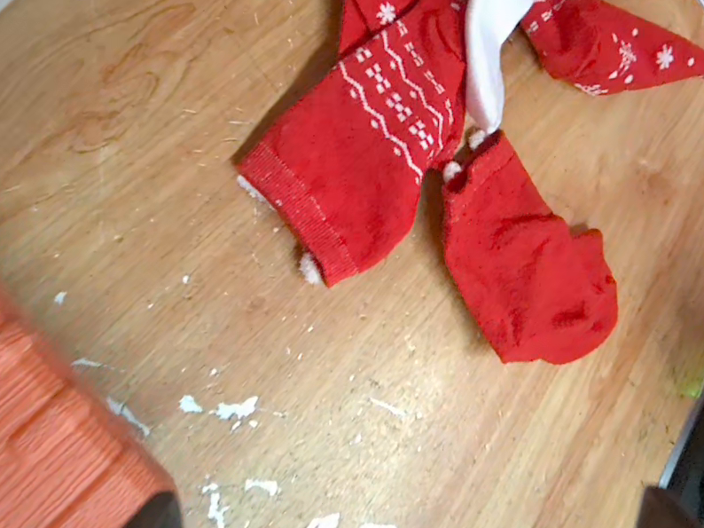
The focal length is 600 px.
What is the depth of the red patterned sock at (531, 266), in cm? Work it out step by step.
True span ≈ 13.2 cm
Endpoints: (469, 162), (584, 355)
Apparent span = √((584 − 469)² + (355 − 162)²) = 225 px
Distance from the camera = focal length × true span / apparent span = 600 × 13.2 / 225 = 35.2 cm
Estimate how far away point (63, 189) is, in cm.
24.0
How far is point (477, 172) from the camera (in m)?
0.326
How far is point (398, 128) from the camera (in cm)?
29.3
